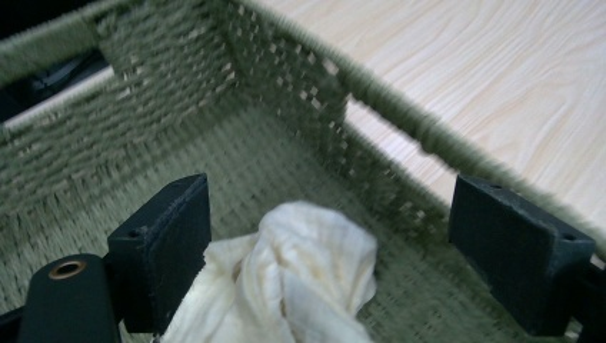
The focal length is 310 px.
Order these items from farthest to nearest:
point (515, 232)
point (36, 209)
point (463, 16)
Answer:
1. point (463, 16)
2. point (36, 209)
3. point (515, 232)

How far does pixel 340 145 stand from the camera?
20.7 centimetres

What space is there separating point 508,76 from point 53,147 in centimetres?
40.1

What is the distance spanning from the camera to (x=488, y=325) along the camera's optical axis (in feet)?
0.616

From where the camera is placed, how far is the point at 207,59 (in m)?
0.268

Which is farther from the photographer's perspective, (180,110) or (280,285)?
(180,110)

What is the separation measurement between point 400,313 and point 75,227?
0.824 feet

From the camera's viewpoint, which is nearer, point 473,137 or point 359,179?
point 359,179

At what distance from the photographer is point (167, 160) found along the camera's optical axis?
0.885 feet

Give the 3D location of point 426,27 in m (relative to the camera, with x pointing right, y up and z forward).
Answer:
(0.138, 0.160, 0.344)

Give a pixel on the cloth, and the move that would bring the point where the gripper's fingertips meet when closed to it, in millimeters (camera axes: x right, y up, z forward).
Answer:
(286, 276), offset (-19, -53, 64)

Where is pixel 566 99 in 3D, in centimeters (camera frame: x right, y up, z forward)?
(23.9, 6.6, 27.8)

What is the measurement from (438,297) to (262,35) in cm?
20.3

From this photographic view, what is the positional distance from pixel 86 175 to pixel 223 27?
172 mm

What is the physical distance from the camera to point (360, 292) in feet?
0.606

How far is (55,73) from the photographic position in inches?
55.33

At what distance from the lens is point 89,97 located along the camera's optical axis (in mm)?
229

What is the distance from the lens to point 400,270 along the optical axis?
0.208 m
